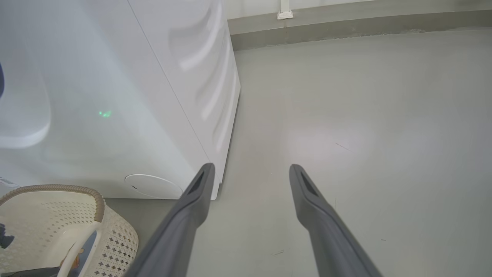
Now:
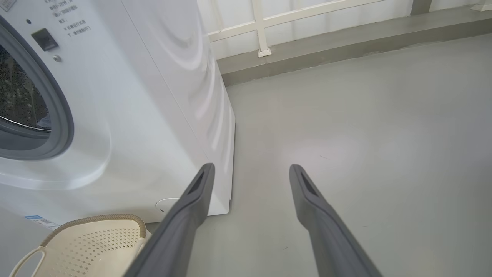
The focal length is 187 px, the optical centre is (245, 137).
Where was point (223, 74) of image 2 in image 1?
[233, 35]
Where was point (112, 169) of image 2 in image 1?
[58, 129]
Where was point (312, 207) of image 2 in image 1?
on the gripper
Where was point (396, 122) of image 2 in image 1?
[438, 115]
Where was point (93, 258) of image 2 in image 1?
[57, 230]
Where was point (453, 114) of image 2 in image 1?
out of view
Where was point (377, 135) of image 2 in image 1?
[412, 128]
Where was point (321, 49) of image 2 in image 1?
[353, 17]
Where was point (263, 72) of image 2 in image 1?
[279, 38]
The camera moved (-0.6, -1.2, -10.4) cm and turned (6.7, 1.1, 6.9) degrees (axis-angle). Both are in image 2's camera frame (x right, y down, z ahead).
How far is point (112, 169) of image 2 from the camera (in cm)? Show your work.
Same point in image 1: (58, 129)
Lens distortion: too large to triangulate
Estimated depth ≈ 33.1 cm
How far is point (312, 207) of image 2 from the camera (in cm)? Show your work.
Same point in image 1: it moves with the camera, so can't triangulate
Estimated depth ≈ 7.4 cm
